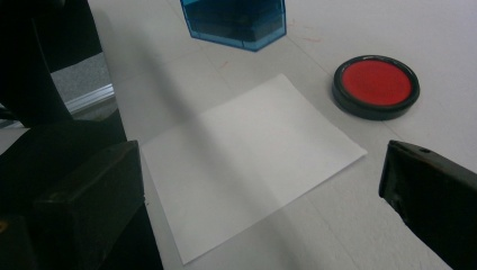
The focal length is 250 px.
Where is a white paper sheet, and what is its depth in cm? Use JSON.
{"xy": [235, 162], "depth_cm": 19.5}
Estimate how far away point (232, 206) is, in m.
0.18
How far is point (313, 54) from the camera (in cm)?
25.7
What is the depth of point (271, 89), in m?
0.23
